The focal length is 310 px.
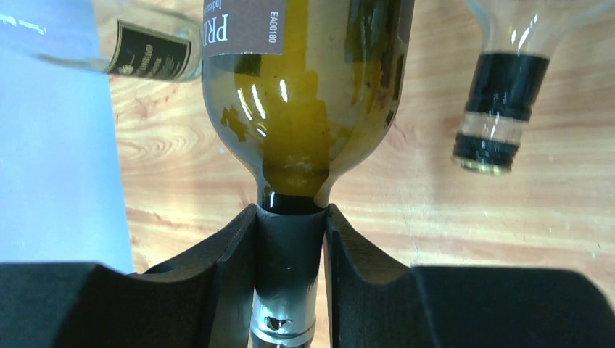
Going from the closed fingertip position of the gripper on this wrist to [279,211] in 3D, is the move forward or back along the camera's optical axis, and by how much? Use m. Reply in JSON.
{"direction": "back", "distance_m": 0.033}

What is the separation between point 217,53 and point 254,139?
0.030 metres

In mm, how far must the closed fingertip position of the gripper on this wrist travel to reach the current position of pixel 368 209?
151

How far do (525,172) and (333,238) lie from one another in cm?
18.0

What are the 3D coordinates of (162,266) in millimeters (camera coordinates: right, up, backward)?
(-36, -24, -78)

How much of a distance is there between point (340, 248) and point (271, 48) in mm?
62

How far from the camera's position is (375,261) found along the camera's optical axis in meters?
0.081

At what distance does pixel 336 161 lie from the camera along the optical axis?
0.357 ft

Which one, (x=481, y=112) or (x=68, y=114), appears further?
(x=68, y=114)

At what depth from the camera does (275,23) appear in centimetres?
8.9

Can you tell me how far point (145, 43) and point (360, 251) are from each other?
32.9 cm

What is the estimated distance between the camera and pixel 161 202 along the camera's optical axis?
0.492 meters

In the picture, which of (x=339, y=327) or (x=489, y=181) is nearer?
(x=339, y=327)

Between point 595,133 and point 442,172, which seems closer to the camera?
point 595,133

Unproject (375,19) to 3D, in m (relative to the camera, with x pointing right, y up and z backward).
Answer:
(0.021, 0.045, -0.092)

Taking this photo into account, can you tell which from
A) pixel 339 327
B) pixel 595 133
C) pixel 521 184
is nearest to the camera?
pixel 339 327

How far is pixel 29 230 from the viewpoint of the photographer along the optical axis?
493 millimetres

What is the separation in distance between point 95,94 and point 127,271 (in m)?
0.335

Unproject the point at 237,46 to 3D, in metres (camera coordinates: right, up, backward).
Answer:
(-0.020, 0.039, -0.095)

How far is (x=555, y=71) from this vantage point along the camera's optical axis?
7.75 inches

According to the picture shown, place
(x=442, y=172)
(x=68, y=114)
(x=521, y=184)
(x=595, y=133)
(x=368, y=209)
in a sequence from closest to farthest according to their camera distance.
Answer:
(x=595, y=133), (x=521, y=184), (x=442, y=172), (x=368, y=209), (x=68, y=114)

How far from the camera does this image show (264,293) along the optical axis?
4.87 inches

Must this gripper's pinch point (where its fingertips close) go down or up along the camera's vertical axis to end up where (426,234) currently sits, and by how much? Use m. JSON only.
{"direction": "down", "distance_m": 0.032}

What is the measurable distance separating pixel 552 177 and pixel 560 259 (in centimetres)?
5.5

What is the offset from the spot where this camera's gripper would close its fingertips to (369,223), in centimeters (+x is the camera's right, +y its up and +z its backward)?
(6.5, -2.8, -13.6)

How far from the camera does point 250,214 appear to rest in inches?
5.00

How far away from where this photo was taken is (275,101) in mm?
96
